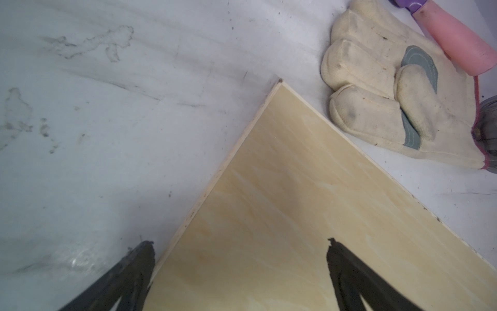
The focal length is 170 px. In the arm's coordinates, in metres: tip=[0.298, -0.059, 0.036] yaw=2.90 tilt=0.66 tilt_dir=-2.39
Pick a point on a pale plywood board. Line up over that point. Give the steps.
Pale plywood board: pixel (297, 189)
Going straight down, the gripper lands at: (235, 241)
Error right in the picture ≈ 0.047 m
Error up in the picture ≈ 0.028 m
Picture right, in the arm's axes = (cos(yaw), sin(yaw)) = (cos(2.90), sin(2.90)) = (-0.971, 0.239)
Picture up, in the arm's axes = (-sin(yaw), cos(yaw)) = (-0.239, -0.971)
Move = error right × picture right + error up × picture up = 0.047 × (-0.971, 0.239) + 0.028 × (-0.239, -0.971) = (-0.052, -0.016) m
Goal = tip + move = (0.298, -0.059) + (-0.052, -0.016) = (0.246, -0.075) m
Distance to move = √((-0.052)² + (-0.016)²) = 0.054 m
Lined up to begin with (within 0.02 m)? 0.054 ≥ 0.02, so no
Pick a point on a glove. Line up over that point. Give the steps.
Glove: pixel (404, 99)
Going straight down, the gripper lands at: (235, 241)
Error right in the picture ≈ 0.158 m
Error up in the picture ≈ 0.100 m
Picture right, in the arm's axes = (cos(yaw), sin(yaw)) = (cos(2.90), sin(2.90)) = (-0.971, 0.239)
Picture up, in the arm's axes = (-sin(yaw), cos(yaw)) = (-0.239, -0.971)
Move = error right × picture right + error up × picture up = 0.158 × (-0.971, 0.239) + 0.100 × (-0.239, -0.971) = (-0.177, -0.059) m
Goal = tip + move = (0.298, -0.059) + (-0.177, -0.059) = (0.121, -0.118) m
Distance to move = √((-0.177)² + (-0.059)²) = 0.187 m
Lined up to begin with (within 0.02 m)? 0.187 ≥ 0.02, so no
